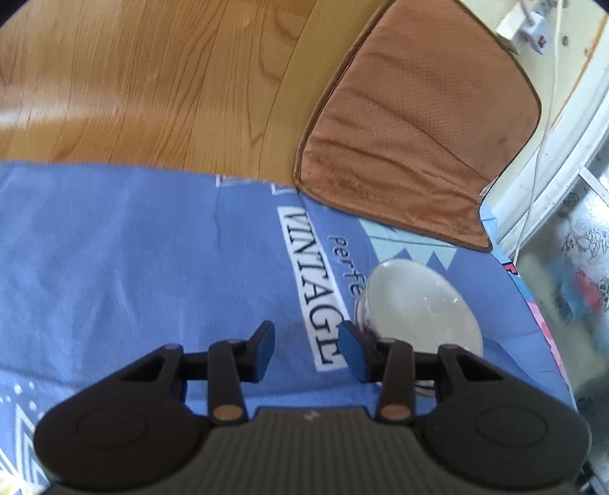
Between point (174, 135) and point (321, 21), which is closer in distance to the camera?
point (321, 21)

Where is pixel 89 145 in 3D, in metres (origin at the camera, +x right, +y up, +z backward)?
(-0.255, 0.133, -0.229)

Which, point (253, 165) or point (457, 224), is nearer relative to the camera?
point (253, 165)

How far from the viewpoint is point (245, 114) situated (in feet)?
0.98

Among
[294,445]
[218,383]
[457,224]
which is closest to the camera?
[294,445]

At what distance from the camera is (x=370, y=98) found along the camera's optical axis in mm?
296

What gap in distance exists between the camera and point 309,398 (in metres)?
0.15

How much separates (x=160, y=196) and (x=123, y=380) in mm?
206

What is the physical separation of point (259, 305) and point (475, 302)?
247mm

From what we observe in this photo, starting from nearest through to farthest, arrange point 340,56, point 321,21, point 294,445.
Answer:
point 294,445 < point 321,21 < point 340,56

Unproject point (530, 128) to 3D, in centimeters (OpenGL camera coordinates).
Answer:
(39.8, 24.0, -35.6)

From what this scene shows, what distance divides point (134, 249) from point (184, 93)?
20.0cm

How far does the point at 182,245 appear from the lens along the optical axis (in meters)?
0.20

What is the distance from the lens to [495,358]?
0.743 ft

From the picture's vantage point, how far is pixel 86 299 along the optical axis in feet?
0.46

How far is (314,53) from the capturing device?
25.6 centimetres

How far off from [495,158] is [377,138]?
243 mm

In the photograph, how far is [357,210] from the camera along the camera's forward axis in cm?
32.1

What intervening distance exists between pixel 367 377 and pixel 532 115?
526 mm

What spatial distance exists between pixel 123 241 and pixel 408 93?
342 mm

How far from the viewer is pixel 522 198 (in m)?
0.46

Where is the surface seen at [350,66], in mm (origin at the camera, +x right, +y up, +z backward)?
(44, 221, -264)

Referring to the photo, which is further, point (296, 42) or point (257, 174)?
point (257, 174)
